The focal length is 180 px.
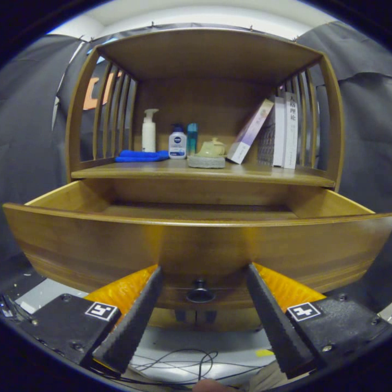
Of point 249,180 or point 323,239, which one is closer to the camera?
point 323,239

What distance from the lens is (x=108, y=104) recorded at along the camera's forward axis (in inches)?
14.78

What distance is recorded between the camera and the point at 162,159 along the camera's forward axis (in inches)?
20.16

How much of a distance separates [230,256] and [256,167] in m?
0.327

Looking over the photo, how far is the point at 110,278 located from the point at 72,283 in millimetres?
82

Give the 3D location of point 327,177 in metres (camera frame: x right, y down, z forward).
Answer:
(0.279, -0.046, 0.295)

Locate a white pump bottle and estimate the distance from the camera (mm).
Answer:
[149,130], 516 mm

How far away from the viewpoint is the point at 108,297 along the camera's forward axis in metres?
0.082

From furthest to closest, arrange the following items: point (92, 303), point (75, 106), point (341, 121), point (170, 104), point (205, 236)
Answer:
point (170, 104)
point (75, 106)
point (341, 121)
point (205, 236)
point (92, 303)

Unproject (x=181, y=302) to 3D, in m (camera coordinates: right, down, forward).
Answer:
(-0.017, 0.133, 0.156)

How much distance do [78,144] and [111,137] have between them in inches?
6.68

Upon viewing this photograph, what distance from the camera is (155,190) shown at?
0.450m

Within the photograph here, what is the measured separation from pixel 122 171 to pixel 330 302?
1.091ft

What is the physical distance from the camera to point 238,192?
447 millimetres

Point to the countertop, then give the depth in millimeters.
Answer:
(200, 171), 295 millimeters

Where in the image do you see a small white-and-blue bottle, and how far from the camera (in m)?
[177,142], 0.567 m

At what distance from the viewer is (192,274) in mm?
143

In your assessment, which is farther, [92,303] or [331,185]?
[331,185]

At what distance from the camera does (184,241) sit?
132 mm

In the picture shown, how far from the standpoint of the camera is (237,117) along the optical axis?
0.563 metres

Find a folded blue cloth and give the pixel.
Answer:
(141, 156)
